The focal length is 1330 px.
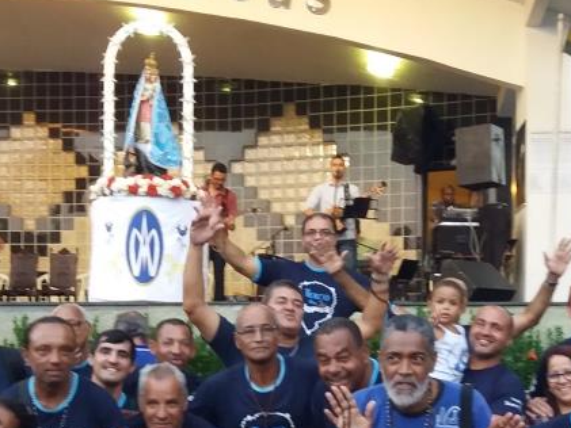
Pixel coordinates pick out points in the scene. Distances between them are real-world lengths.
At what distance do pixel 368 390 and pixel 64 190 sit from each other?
14586 millimetres

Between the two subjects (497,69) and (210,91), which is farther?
(210,91)

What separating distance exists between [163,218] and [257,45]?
566cm

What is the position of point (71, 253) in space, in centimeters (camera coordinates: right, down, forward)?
(-286, 54, 1777)

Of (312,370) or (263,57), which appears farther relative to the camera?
(263,57)

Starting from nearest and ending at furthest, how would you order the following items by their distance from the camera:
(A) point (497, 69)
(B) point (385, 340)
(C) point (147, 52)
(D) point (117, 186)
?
1. (B) point (385, 340)
2. (D) point (117, 186)
3. (A) point (497, 69)
4. (C) point (147, 52)

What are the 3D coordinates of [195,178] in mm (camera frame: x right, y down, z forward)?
(-1232, -489, 18408)

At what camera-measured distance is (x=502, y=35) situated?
14.8m

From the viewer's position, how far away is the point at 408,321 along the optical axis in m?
4.61

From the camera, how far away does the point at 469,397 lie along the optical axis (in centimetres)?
464

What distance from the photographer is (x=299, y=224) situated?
1784 cm

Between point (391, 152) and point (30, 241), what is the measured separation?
527 centimetres

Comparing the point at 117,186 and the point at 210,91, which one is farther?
the point at 210,91

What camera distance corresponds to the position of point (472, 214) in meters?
14.8

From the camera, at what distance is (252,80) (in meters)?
18.7

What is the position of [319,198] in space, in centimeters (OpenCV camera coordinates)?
(39, -17, 1515)

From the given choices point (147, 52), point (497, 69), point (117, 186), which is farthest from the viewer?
point (147, 52)

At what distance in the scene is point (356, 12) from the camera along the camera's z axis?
14.9m

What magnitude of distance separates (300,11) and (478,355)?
9.69 meters

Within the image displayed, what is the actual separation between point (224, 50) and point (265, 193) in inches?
93.6

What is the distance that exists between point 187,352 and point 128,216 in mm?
5188

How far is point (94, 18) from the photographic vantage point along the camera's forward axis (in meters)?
16.1

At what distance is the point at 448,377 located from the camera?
602cm
